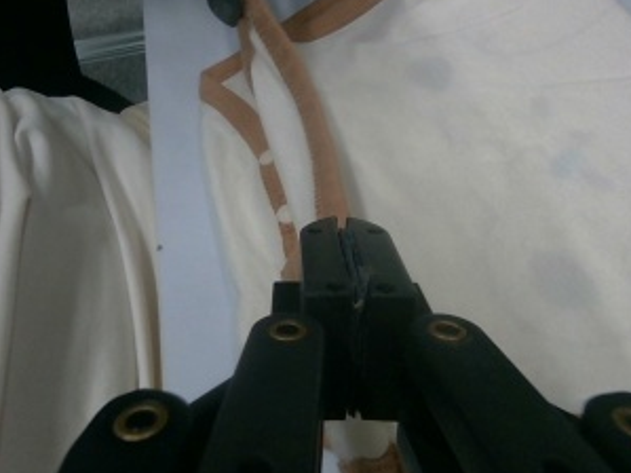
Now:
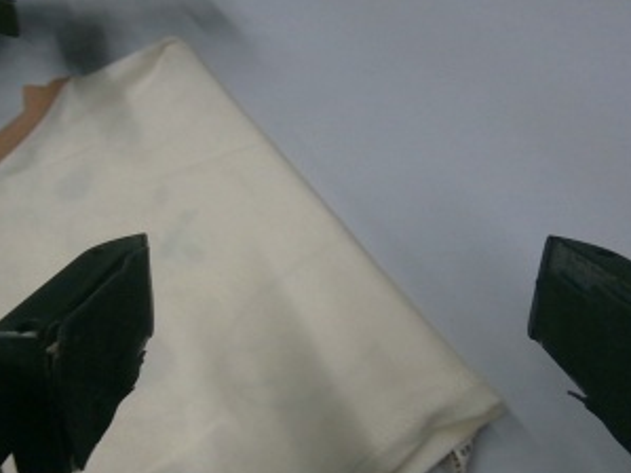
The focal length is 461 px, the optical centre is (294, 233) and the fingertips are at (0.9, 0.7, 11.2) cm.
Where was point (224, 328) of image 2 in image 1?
out of view
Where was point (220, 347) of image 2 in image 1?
out of view
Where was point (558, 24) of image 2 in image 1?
out of view
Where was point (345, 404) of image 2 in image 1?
out of view
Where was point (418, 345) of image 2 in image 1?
out of view
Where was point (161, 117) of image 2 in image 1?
[532, 18]
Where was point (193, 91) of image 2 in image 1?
out of view
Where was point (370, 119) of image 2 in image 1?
out of view
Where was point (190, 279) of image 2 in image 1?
[600, 208]
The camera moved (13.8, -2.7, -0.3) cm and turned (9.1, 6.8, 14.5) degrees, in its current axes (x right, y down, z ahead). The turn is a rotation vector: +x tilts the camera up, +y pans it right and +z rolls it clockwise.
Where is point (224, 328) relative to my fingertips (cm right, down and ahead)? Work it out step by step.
Match in image 1: out of view, so can't triangulate
Estimated depth: about 17.8 cm
Right of the camera = (x - centre x) * depth / focal length = (224 - 294) * 17.8 / 461 = -2.7 cm
Down from the camera = (y - centre y) * depth / focal length = (328 - 233) * 17.8 / 461 = 3.7 cm
Offset = (right, down, depth) - fingertips = (-2.7, 3.7, 17.8) - (0.9, 0.7, 11.2) = (-3.6, 3.0, 6.6) cm
Between the fingers? no
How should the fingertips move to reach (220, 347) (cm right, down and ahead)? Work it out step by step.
Match in image 1: out of view, so can't triangulate
Estimated depth: about 17.3 cm
Right of the camera = (x - centre x) * depth / focal length = (220 - 294) * 17.3 / 461 = -2.8 cm
Down from the camera = (y - centre y) * depth / focal length = (347 - 233) * 17.3 / 461 = 4.3 cm
Offset = (right, down, depth) - fingertips = (-2.8, 4.3, 17.3) - (0.9, 0.7, 11.2) = (-3.7, 3.6, 6.1) cm
Between the fingers? no
